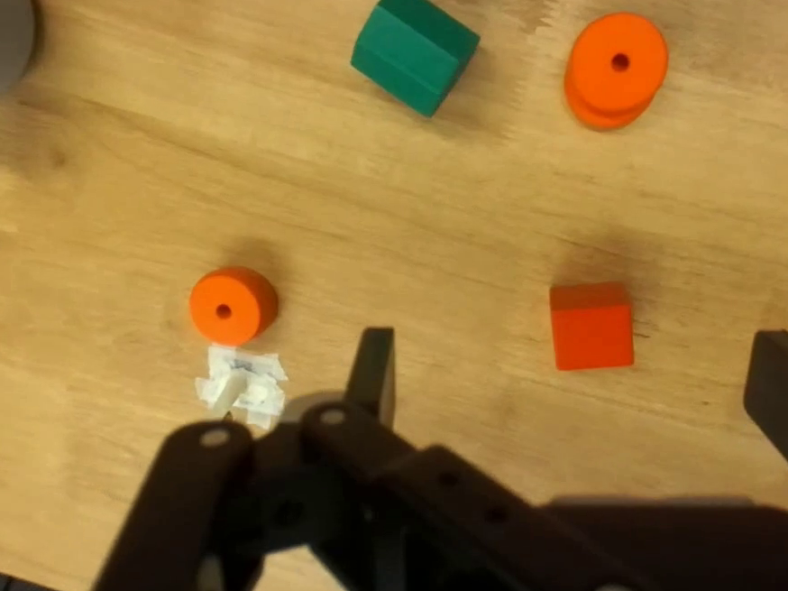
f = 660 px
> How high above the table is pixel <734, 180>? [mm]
Approx. 0 millimeters.
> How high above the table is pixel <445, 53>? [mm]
Approx. 39 millimeters.
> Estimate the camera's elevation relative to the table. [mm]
Approx. 296 millimeters.
